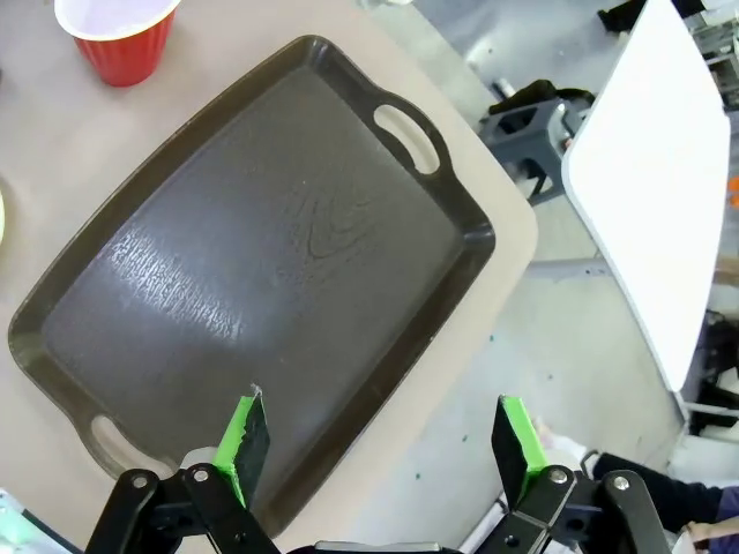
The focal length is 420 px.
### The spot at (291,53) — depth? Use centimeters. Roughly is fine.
Approximately 33 centimeters.

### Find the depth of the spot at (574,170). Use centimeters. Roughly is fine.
The spot at (574,170) sits about 52 centimeters away.

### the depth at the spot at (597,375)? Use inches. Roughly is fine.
About 80 inches from the camera.

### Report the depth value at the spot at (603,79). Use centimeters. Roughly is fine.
It's 210 centimeters away.

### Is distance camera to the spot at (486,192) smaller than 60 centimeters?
Yes

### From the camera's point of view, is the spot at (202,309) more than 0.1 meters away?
Yes

